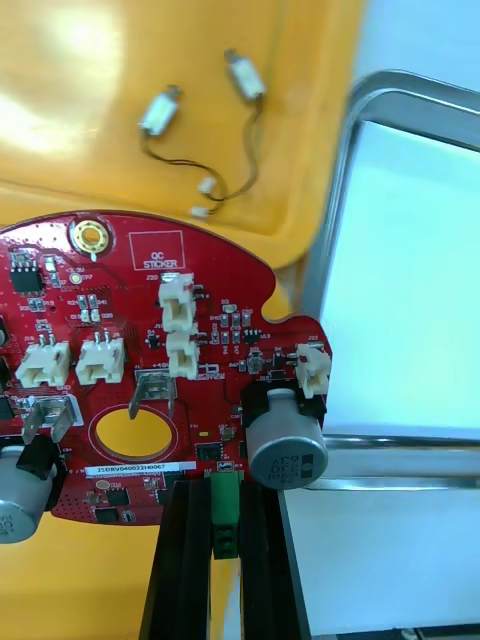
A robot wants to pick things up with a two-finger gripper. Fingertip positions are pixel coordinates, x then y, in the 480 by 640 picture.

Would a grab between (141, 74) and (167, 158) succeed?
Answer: Yes

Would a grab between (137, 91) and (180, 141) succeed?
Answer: Yes

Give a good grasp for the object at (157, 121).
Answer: [[135, 93], [187, 130]]

